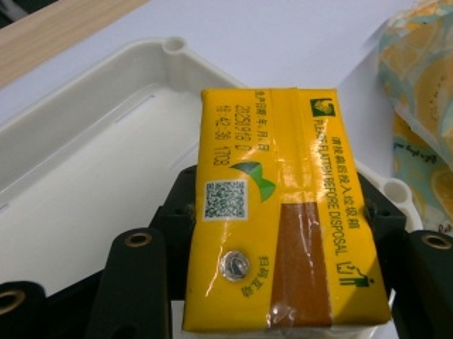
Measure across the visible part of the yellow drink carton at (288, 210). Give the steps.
True size ≈ 4.3 cm
Edge pixels: (196, 210), (363, 210)
Apparent size = 363 - 196 = 167 px
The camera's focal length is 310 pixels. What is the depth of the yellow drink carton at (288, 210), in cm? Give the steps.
Depth = focal length × true size / apparent size = 310 × 4.3 / 167 = 8.0 cm
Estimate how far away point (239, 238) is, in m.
0.07
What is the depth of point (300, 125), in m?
0.09
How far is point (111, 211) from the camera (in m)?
0.19
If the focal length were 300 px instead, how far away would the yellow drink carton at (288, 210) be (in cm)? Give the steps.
Depth = focal length × true size / apparent size = 300 × 4.3 / 167 = 7.7 cm
